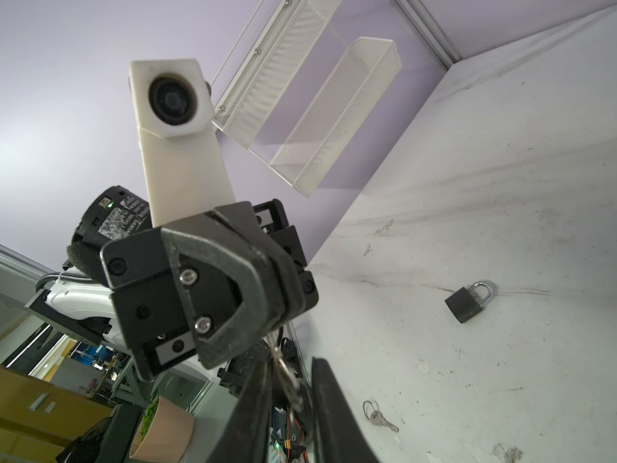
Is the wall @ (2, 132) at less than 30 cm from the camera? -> Nope
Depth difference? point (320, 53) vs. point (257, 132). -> Estimated 8.7 cm.
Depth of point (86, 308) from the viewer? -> 31.7 cm.
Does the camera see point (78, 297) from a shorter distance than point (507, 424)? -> Nope
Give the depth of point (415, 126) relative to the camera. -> Approximately 65.0 cm.
